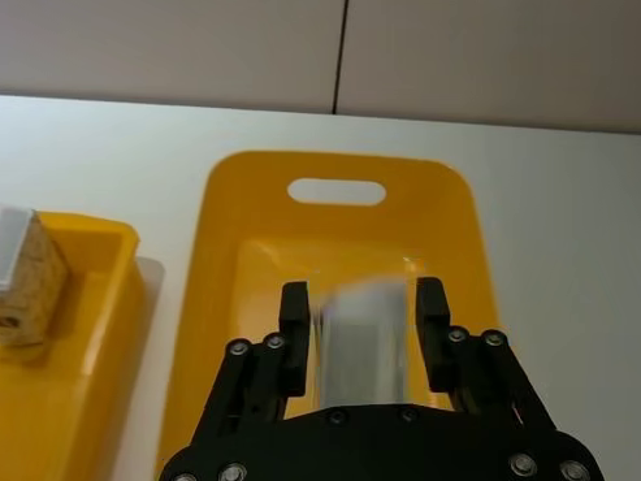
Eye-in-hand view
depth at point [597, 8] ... 45.4 cm
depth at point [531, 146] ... 59.5 cm
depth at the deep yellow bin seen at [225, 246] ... 44.1 cm
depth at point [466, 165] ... 56.6 cm
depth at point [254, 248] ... 48.0 cm
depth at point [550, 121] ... 59.9 cm
